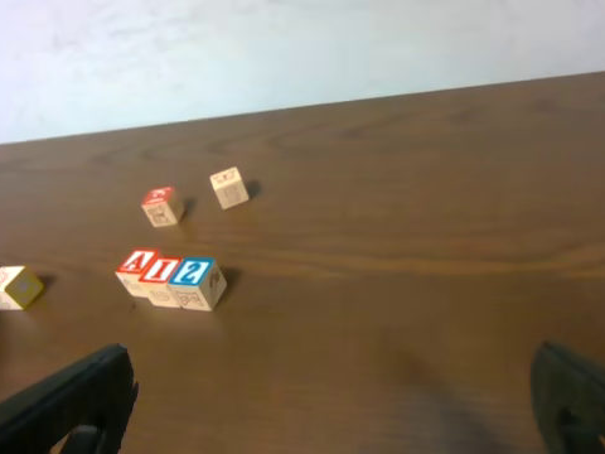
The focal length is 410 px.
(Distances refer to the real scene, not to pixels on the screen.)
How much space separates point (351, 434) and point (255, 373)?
0.256 ft

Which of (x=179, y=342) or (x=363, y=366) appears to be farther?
(x=179, y=342)

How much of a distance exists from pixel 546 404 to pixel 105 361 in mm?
95

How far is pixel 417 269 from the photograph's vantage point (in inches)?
12.33

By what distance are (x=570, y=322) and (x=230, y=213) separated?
31.8cm

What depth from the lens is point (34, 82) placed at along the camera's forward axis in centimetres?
76.9

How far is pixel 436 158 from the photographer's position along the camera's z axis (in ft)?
1.392

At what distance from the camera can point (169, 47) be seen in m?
0.653

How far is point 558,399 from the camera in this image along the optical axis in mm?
78

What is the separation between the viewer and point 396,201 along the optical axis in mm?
385

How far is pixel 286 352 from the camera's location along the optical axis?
285 mm

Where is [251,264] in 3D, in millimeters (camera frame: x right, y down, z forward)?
(-44, 33, 366)

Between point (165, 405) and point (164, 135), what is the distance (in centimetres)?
48.2

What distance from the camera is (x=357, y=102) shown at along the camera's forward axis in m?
0.584

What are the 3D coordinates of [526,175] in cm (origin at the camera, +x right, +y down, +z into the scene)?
(20.8, -4.7, 36.7)

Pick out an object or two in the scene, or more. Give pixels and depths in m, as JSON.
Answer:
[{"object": "block", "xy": [132, 267], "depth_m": 0.352}]

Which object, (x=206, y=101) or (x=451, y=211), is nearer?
(x=451, y=211)
